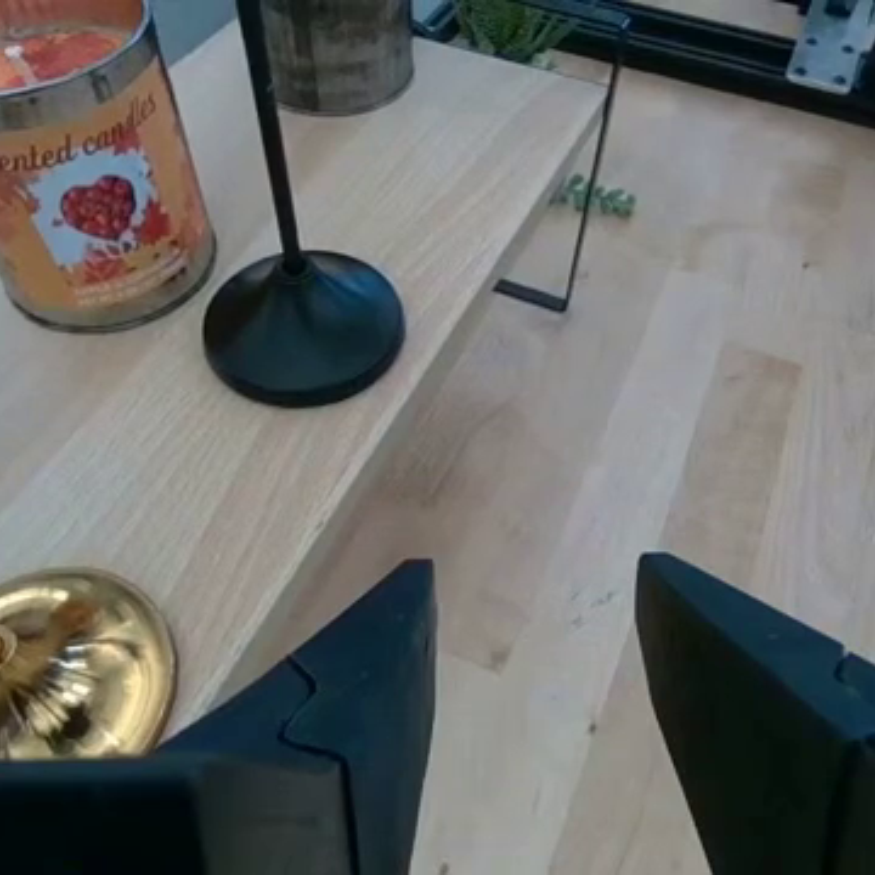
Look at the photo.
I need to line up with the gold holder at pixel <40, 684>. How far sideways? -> I'd say 105 millimetres left.
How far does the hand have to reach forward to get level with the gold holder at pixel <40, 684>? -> About 52 millimetres, forward only.
